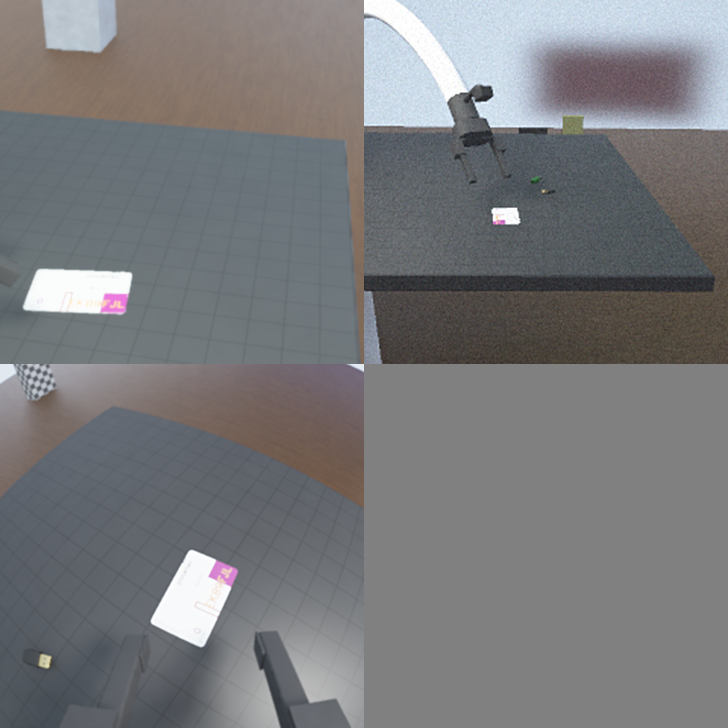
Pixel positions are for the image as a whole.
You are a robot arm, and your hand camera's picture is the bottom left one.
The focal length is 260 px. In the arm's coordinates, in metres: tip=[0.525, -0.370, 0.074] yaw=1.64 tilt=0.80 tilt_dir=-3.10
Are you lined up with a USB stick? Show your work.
USB stick: at (36, 659)
Going straight down, the gripper lands at: (199, 655)
Offset right in the image: about -0.158 m
Offset up in the image: about -0.012 m
Image right, in the arm's axes = (cos(yaw), sin(yaw)) = (cos(1.64), sin(1.64)) = (-0.069, 0.998)
Image up, in the arm's axes = (-sin(yaw), cos(yaw)) = (-0.998, -0.069)
Move = offset right * image right + offset up * image up = -0.158 * (-0.069, 0.998) + (-0.012) * (-0.998, -0.069) = (0.023, -0.157) m
Target = tip + move = (0.525, -0.370) + (0.023, -0.157) = (0.548, -0.527) m
Length of the move = sqrt(0.023^2 + (-0.157)^2) = 0.159 m
Lined up (within 0.02 m)? 0.159 >= 0.02, so no
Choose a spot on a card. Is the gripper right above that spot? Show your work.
Card: at (195, 598)
Going straight down, the gripper lands at: (199, 655)
Offset right in the image: about -0.003 m
Offset up in the image: about 0.054 m
Image right, in the arm's axes = (cos(yaw), sin(yaw)) = (cos(1.64), sin(1.64)) = (-0.069, 0.998)
Image up, in the arm's axes = (-sin(yaw), cos(yaw)) = (-0.998, -0.069)
Move = offset right * image right + offset up * image up = -0.003 * (-0.069, 0.998) + 0.054 * (-0.998, -0.069) = (-0.054, -0.007) m
Target = tip + move = (0.525, -0.370) + (-0.054, -0.007) = (0.471, -0.377) m
Length of the move = sqrt((-0.054)^2 + (-0.007)^2) = 0.054 m
Lined up (within 0.02 m)? 0.054 >= 0.02, so no
